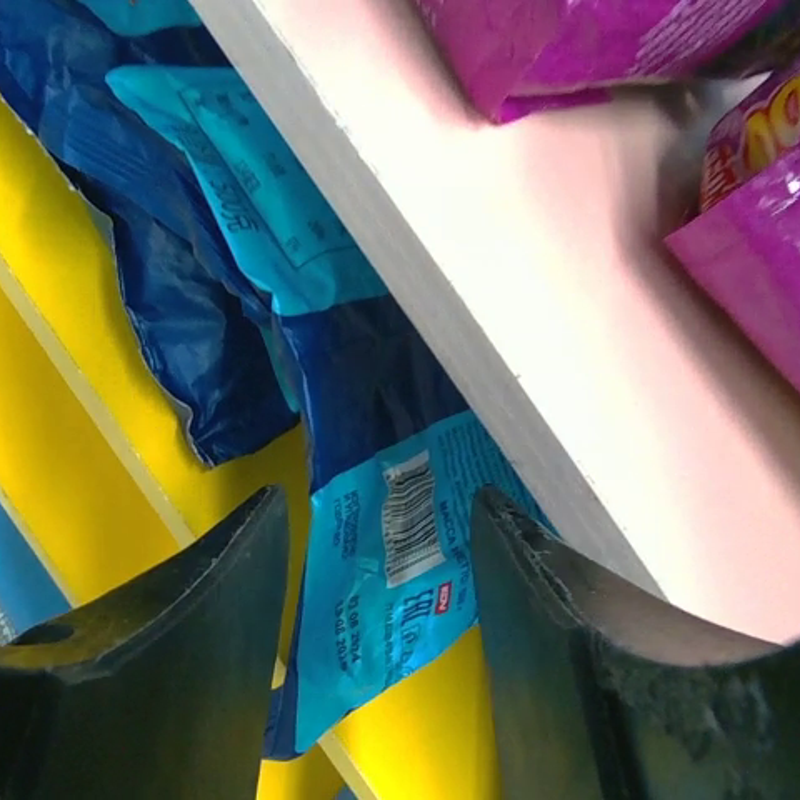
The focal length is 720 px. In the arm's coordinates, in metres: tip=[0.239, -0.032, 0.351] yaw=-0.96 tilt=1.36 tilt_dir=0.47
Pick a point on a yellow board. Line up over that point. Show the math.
Yellow board: pixel (412, 745)
Spot straight below the gripper: (378, 496)
Offset right in the image ≈ 0.058 m
Offset up in the image ≈ -0.046 m
Image right, in the arm's axes = (cos(yaw), sin(yaw)) = (cos(-0.96), sin(-0.96)) = (0.574, -0.819)
Image up, in the arm's axes = (-sin(yaw), cos(yaw)) = (0.819, 0.574)
Move = offset right * image right + offset up * image up = 0.058 * (0.574, -0.819) + (-0.046) * (0.819, 0.574) = (-0.004, -0.074) m
Target = tip + move = (0.239, -0.032) + (-0.004, -0.074) = (0.235, -0.106) m
Length of the move = sqrt((-0.004)^2 + (-0.074)^2) = 0.074 m
Lined up already (within 0.02 m)? 0.074 >= 0.02, so no
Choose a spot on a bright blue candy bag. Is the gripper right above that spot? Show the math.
Bright blue candy bag: pixel (39, 42)
Spot straight below the gripper: (378, 496)
Offset right in the image ≈ -0.084 m
Offset up in the image ≈ 0.117 m
Image right, in the arm's axes = (cos(yaw), sin(yaw)) = (cos(-0.96), sin(-0.96)) = (0.574, -0.819)
Image up, in the arm's axes = (-sin(yaw), cos(yaw)) = (0.819, 0.574)
Move = offset right * image right + offset up * image up = -0.084 * (0.574, -0.819) + 0.117 * (0.819, 0.574) = (0.048, 0.136) m
Target = tip + move = (0.239, -0.032) + (0.048, 0.136) = (0.287, 0.104) m
Length of the move = sqrt(0.048^2 + 0.136^2) = 0.144 m
Lined up (within 0.02 m)? 0.144 >= 0.02, so no
